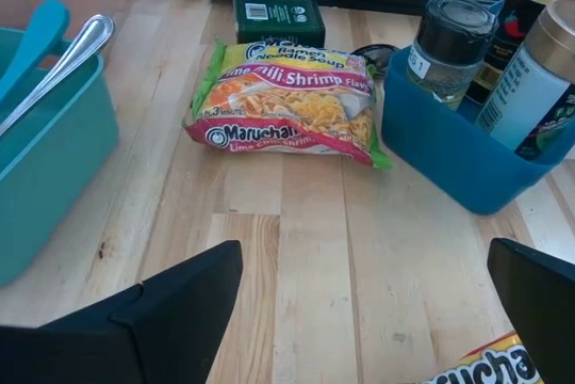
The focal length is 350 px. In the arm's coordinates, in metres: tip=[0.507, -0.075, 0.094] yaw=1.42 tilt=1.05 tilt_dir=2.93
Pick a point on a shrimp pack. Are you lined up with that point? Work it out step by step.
Shrimp pack: at (285, 101)
Going straight down, the gripper lands at: (340, 349)
Gap right in the image ≈ -0.043 m
Gap up in the image ≈ 0.150 m
Image right, in the arm's axes = (cos(yaw), sin(yaw)) = (cos(1.42), sin(1.42)) = (0.150, 0.989)
Image up, in the arm's axes = (-sin(yaw), cos(yaw)) = (-0.989, 0.150)
Move = gap right × image right + gap up × image up = -0.043 × (0.150, 0.989) + 0.150 × (-0.989, 0.150) = (-0.155, -0.020) m
Goal = tip + move = (0.507, -0.075) + (-0.155, -0.020) = (0.352, -0.095) m
Length of the move = √((-0.155)² + (-0.020)²) = 0.156 m
Lined up (within 0.02 m)? 0.156 ≥ 0.02, so no
